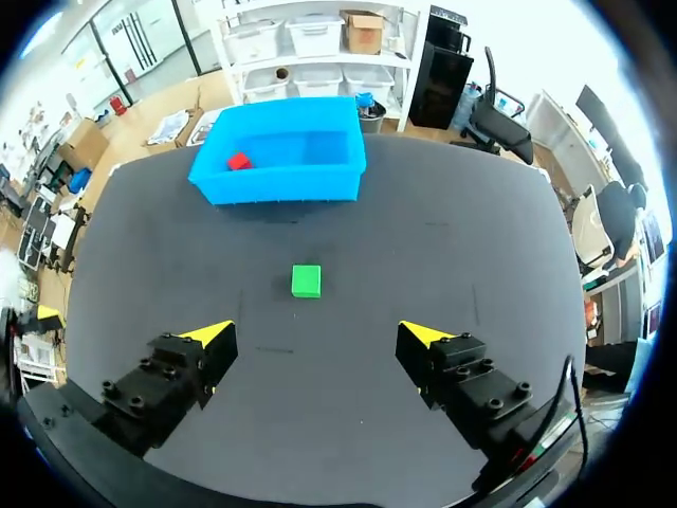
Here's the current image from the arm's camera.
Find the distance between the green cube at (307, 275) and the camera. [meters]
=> It's about 0.230 meters away.
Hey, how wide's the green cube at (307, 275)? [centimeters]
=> I'd estimate 2.8 centimeters.
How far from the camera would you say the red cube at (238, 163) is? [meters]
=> Approximately 0.297 meters.
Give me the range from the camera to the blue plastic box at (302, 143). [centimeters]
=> I'd estimate 34.5 centimeters.
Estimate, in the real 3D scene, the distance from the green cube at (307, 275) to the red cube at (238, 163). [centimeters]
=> My estimate is 20.0 centimeters.
